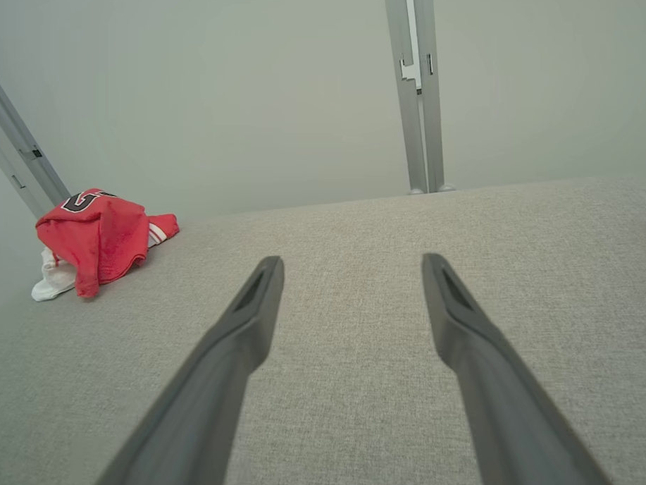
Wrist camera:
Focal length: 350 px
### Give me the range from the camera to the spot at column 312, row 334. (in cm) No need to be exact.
approx. 28 centimetres

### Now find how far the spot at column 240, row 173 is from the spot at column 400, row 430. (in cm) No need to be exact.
approx. 75 centimetres

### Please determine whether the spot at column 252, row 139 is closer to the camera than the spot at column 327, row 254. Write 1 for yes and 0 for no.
0

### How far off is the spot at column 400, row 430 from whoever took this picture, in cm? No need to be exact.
approx. 21 centimetres

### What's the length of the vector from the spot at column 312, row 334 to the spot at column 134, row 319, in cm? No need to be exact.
approx. 20 centimetres

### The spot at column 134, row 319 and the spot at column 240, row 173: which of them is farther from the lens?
the spot at column 240, row 173

